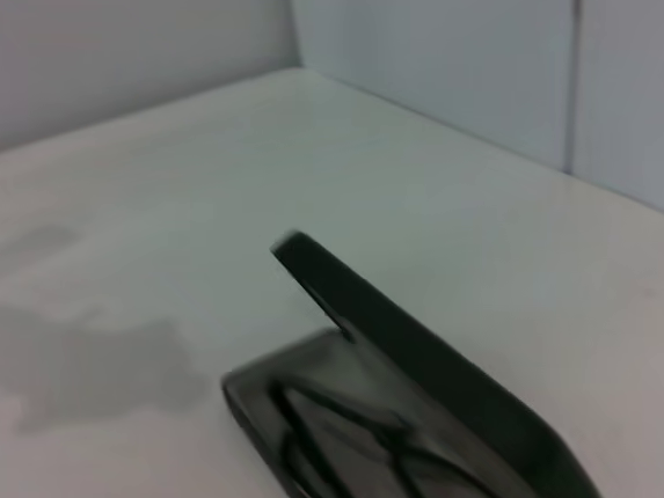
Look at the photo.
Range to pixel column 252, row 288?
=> In camera coordinates, pixel column 252, row 288 has a depth of 40.3 centimetres.
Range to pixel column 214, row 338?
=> In camera coordinates, pixel column 214, row 338 has a depth of 36.7 centimetres.
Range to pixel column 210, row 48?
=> In camera coordinates, pixel column 210, row 48 has a depth of 72.1 centimetres.
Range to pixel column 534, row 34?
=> In camera coordinates, pixel column 534, row 34 has a depth of 46.0 centimetres.
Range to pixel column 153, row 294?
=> In camera coordinates, pixel column 153, row 294 has a depth of 40.9 centimetres.
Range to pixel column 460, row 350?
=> In camera coordinates, pixel column 460, row 350 has a depth of 34.2 centimetres.
